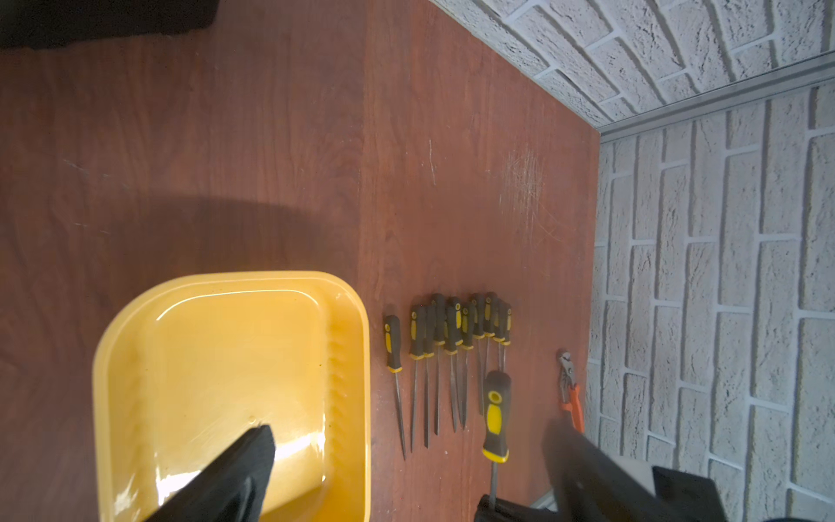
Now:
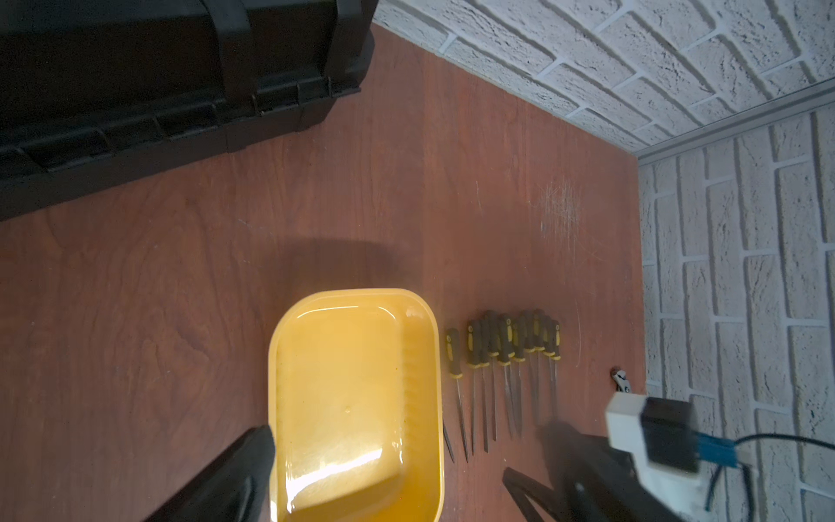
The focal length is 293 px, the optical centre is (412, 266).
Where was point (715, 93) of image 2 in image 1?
[685, 67]
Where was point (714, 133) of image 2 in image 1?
[675, 114]
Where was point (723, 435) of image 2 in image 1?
[649, 411]
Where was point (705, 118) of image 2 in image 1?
[670, 96]
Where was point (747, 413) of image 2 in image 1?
[672, 391]
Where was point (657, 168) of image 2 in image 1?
[618, 146]
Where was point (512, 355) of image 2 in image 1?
[459, 343]
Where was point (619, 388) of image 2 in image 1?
[563, 369]
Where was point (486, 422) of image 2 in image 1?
[428, 415]
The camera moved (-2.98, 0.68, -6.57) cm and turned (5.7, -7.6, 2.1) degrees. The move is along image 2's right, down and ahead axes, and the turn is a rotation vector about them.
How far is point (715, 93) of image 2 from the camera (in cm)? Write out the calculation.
Match in image 1: (685, 67)
Lens distortion: small, but non-square pixels can throw off triangulation
Estimated depth ≈ 53.1 cm
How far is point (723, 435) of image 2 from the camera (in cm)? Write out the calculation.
Match in image 1: (649, 411)
Lens distortion: small, but non-square pixels can throw off triangulation
Estimated depth ≈ 58.1 cm
